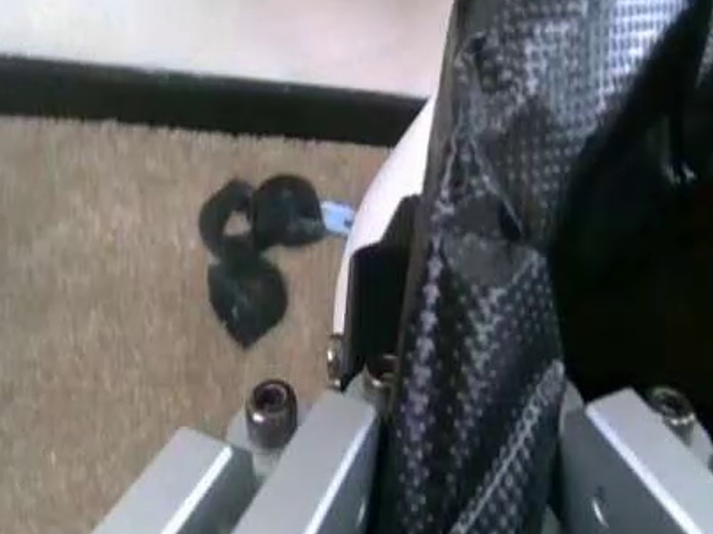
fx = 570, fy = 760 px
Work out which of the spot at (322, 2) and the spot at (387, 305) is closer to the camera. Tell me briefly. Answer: The spot at (387, 305) is nearer the lens.
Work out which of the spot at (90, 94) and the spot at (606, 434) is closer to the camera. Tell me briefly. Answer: The spot at (606, 434) is nearer the lens.
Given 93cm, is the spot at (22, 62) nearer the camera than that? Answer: yes
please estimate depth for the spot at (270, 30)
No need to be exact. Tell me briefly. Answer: It's 48cm away.
